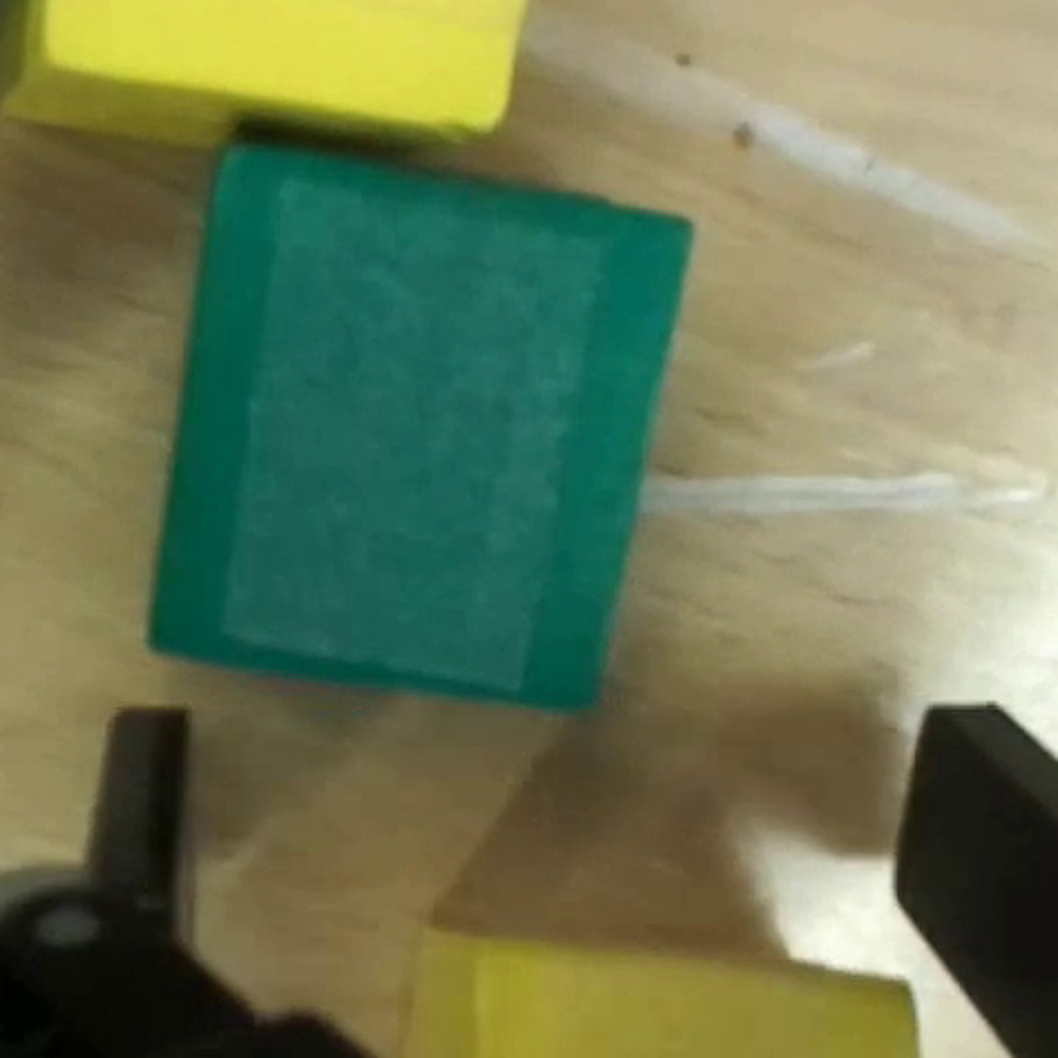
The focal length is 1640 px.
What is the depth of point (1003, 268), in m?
0.155
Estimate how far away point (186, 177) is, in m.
0.149
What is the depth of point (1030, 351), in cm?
15.7
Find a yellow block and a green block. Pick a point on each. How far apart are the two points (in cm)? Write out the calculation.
Yellow block: at (195, 27), depth ≈ 11.4 cm
Green block: at (434, 322), depth ≈ 12.6 cm
Gap across the image ≈ 2.5 cm
Depth gap = 12.6 - 11.4 = 1.2 cm
Distance = sqrt(gap across the image^2 + depth gap^2) = sqrt(2.5^2 + 1.2^2) = 2.8 cm
